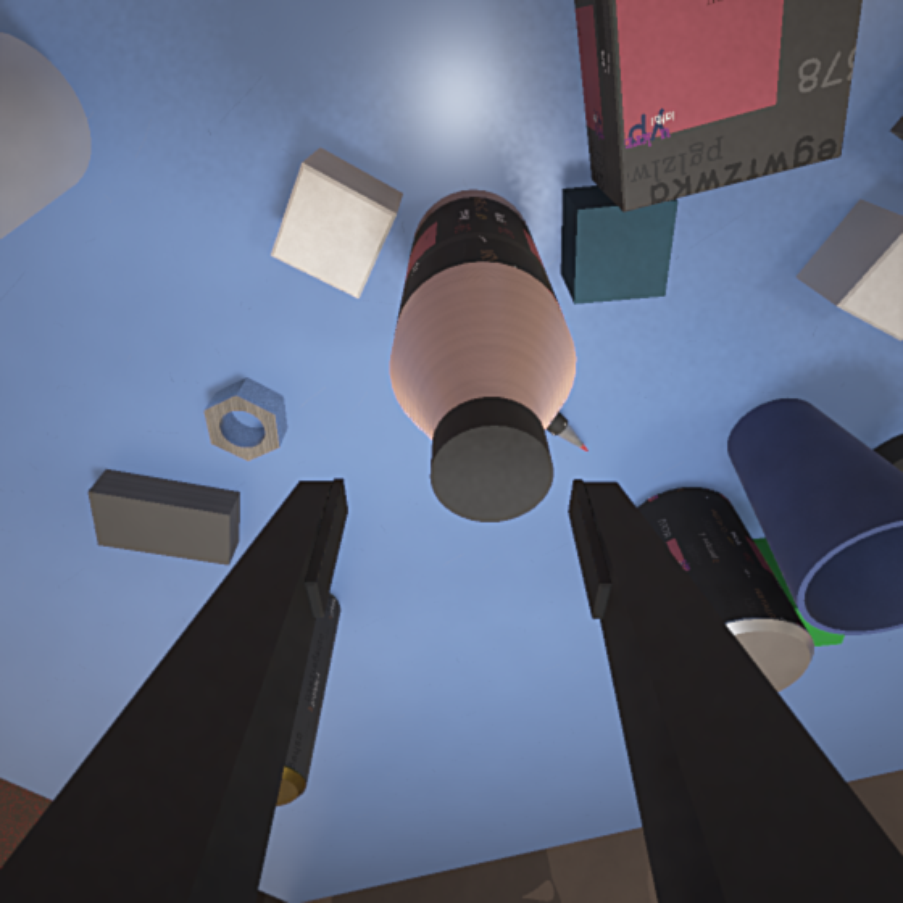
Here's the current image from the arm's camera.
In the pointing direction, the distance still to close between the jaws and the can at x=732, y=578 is 0.108 m.
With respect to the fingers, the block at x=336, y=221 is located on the left.
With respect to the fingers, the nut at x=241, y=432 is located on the left.
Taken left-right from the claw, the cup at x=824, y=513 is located 0.164 m to the right.
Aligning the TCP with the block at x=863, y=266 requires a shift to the right.
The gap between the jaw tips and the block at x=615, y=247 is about 0.162 m.
